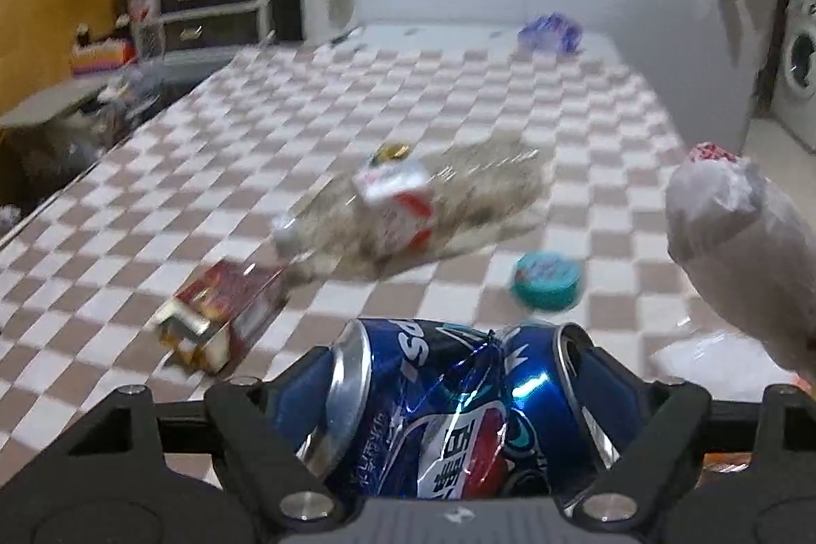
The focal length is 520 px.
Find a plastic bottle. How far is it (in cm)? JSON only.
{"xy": [494, 175], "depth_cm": 42.3}
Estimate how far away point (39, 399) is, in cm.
26.5
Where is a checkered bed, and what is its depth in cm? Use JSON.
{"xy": [529, 107], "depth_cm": 68.4}
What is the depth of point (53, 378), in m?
0.283
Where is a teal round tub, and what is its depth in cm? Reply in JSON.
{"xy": [547, 282], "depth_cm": 36.3}
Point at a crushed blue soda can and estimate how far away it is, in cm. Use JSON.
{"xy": [446, 416], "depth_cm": 12.5}
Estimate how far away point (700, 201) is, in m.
0.143
